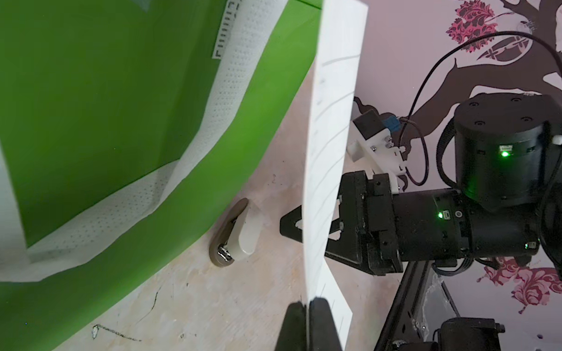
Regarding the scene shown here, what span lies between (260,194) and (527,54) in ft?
1.830

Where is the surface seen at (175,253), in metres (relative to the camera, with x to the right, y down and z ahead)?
(-0.087, 0.060, 0.272)

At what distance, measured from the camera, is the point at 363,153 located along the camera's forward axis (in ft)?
1.056

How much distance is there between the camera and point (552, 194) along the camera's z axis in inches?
8.18

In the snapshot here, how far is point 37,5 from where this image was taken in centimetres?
7.1

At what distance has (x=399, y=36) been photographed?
25.41 inches

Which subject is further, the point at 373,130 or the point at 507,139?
the point at 373,130

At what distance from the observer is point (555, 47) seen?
50.7 cm

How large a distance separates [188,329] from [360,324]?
27.6 centimetres

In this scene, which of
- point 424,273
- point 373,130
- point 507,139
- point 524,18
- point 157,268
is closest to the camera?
point 507,139

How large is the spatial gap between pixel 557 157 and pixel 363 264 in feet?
0.514

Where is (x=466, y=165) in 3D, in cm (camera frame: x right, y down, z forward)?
(14.0, -0.7, 22.3)

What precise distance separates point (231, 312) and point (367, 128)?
21.8cm

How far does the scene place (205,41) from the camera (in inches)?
4.84

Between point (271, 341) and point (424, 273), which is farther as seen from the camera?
point (424, 273)

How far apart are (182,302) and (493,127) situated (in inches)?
10.79

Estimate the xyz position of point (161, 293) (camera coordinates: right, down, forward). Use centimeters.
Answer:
(-9.7, 8.9, 27.0)

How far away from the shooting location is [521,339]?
35.7 centimetres

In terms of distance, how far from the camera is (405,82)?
0.664 meters

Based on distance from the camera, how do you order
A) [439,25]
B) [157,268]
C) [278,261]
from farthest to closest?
[439,25] > [278,261] > [157,268]

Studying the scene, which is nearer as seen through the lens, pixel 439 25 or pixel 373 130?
pixel 373 130

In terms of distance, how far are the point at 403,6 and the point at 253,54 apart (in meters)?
0.624

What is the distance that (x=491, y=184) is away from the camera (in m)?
0.213
